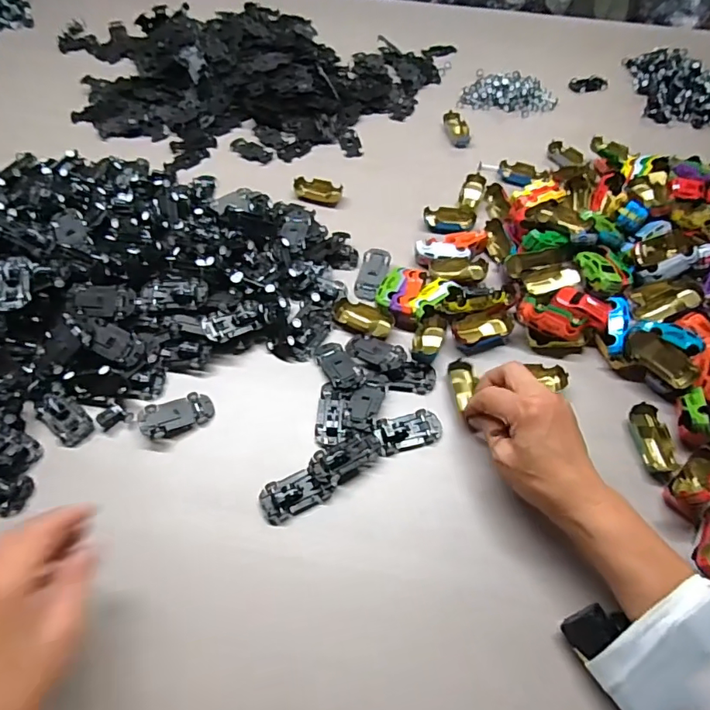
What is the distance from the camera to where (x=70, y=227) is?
526 mm

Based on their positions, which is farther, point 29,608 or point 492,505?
point 492,505

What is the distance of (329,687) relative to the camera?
348mm

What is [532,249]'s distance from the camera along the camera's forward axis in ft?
1.843

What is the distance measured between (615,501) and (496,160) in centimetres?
50.0

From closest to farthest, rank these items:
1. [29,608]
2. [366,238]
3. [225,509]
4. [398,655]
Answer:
[29,608] → [398,655] → [225,509] → [366,238]

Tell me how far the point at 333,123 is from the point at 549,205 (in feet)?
1.113

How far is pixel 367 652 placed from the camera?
0.359 metres

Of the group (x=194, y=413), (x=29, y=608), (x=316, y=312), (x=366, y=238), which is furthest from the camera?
(x=366, y=238)

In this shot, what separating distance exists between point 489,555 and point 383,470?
109mm

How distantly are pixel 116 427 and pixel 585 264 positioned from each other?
0.510 m

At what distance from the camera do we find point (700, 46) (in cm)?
81.4

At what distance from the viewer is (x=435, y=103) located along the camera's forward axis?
77.6 centimetres

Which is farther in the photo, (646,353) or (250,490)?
(646,353)

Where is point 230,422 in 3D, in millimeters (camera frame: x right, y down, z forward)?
(-116, 62, 458)

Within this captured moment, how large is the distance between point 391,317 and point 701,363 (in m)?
0.295

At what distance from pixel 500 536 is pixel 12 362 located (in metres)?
0.476

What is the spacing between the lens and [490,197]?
25.42 inches

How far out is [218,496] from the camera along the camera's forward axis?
1.353ft

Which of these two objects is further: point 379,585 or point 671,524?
point 671,524

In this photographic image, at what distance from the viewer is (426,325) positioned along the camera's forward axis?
526 mm

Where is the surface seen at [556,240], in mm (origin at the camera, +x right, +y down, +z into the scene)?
(231, -131, 567)

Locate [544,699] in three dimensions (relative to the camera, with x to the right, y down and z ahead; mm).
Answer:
(131, 238, 341)
